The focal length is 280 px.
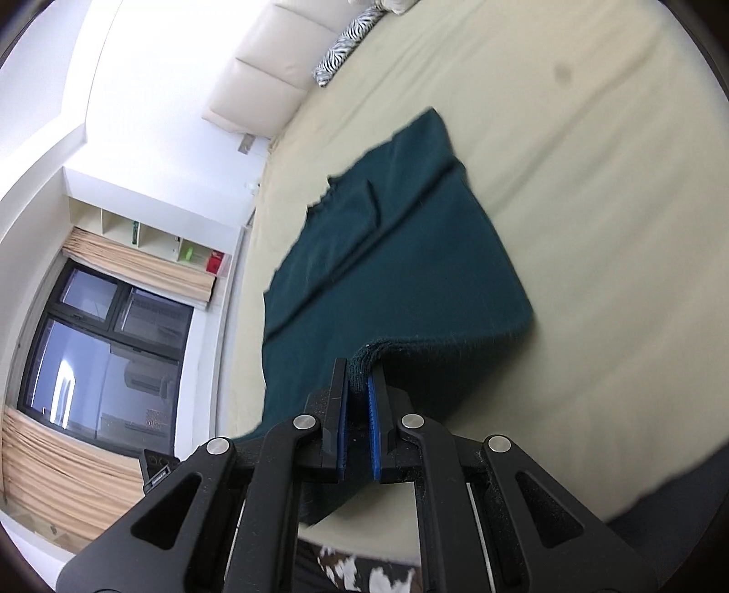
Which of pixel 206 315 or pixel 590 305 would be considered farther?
pixel 206 315

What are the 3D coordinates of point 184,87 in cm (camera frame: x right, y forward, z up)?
(-114.2, 121.0, 135.1)

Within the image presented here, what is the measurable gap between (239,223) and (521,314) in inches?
80.90

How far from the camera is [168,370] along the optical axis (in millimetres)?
1911

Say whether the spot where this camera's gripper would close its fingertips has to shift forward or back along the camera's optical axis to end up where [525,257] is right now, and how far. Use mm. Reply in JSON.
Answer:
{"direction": "forward", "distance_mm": 42}

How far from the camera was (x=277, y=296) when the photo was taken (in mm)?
525

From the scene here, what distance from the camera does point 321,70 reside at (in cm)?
106.3

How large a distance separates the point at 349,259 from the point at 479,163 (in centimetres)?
19.4

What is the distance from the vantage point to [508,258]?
0.609ft

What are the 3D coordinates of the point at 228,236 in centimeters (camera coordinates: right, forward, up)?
(-97.6, 191.8, 43.5)

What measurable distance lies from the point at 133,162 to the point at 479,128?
228.0cm

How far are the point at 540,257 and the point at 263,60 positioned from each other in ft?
5.68

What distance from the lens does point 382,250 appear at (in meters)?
0.31

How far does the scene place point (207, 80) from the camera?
1.23 metres

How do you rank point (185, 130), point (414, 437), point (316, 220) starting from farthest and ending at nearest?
point (185, 130) > point (316, 220) > point (414, 437)

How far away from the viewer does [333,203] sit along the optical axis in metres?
0.46

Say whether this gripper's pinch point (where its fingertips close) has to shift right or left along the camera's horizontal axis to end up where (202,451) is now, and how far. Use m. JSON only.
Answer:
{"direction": "left", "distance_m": 0.043}

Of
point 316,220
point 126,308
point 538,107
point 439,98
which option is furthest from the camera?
point 126,308

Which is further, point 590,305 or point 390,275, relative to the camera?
point 390,275

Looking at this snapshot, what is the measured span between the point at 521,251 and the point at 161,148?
2.26m

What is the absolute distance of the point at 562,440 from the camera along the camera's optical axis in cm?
11.5

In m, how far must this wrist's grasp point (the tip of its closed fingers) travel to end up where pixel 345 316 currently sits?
0.20

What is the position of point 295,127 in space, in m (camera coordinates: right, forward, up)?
(-0.305, 1.156, 0.793)

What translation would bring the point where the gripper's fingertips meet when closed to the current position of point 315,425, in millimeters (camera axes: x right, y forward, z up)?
(-14, -53, -1)

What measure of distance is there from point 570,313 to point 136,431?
2587mm

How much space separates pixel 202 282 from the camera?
2.16 meters
